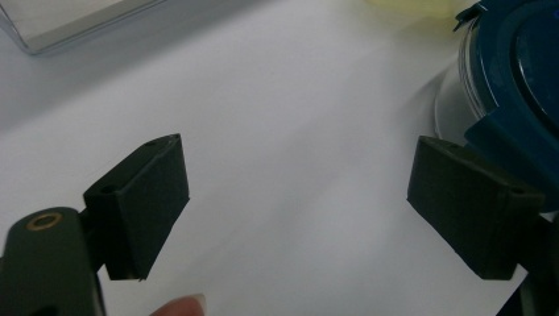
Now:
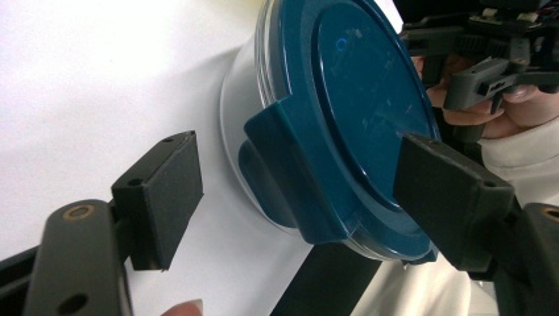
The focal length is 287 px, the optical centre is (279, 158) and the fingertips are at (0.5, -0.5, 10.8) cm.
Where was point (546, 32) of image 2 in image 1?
out of view
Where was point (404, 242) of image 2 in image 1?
out of view
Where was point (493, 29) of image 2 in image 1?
out of view
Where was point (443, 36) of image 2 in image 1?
out of view
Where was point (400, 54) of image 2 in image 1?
out of view
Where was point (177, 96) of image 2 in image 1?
[401, 124]
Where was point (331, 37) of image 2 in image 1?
[535, 46]
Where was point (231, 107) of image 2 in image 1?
[445, 121]
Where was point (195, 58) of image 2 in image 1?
[409, 93]
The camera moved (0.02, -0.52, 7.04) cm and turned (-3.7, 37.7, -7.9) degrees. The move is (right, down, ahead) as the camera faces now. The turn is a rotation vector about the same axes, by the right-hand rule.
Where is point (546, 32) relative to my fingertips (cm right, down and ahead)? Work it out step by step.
In image 1: out of view, so can't triangulate
Depth by eye ≈ 19.3 cm
Right of the camera = (x - centre x) · depth / focal length = (546 - 279) · 19.3 / 287 = 18.0 cm
Down from the camera = (y - centre y) · depth / focal length = (32 - 158) · 19.3 / 287 = -8.5 cm
From the fingertips = (right, down, depth) - fingertips = (18.0, -8.5, 19.3) - (0.5, -0.5, 10.8) = (17.5, -8.0, 8.5) cm
Between the fingers? no
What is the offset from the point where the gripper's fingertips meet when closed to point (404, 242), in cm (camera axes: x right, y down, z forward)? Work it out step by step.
In image 1: out of view, so can't triangulate
Depth by eye ≈ 11.4 cm
Right of the camera = (x - centre x) · depth / focal length = (404 - 279) · 11.4 / 287 = 5.0 cm
Down from the camera = (y - centre y) · depth / focal length = (242 - 158) · 11.4 / 287 = 3.3 cm
From the fingertips = (right, down, depth) - fingertips = (5.0, 3.3, 11.4) - (0.5, -0.5, 10.8) = (4.5, 3.8, 0.6) cm
Between the fingers? no
